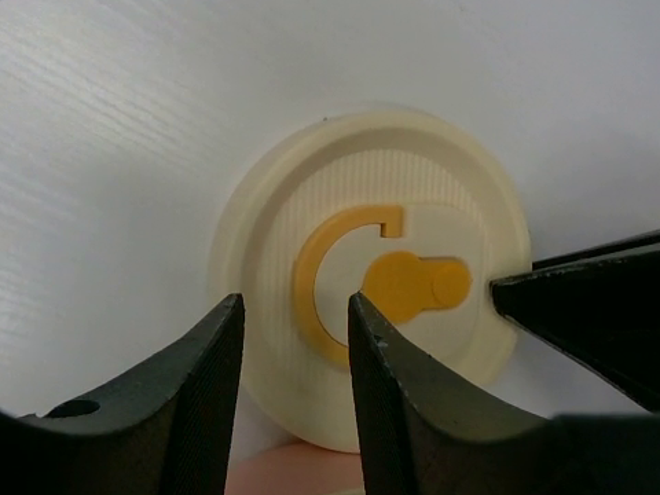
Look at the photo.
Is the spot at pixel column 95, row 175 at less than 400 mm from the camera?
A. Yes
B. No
A.
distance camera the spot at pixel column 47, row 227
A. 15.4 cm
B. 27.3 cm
A.
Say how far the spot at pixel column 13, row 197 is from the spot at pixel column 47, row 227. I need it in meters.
0.013 m
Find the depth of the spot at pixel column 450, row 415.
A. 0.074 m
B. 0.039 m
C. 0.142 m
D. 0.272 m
A.
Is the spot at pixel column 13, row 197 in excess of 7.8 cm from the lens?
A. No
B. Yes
B.
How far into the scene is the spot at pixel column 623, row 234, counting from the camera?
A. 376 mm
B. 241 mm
B.
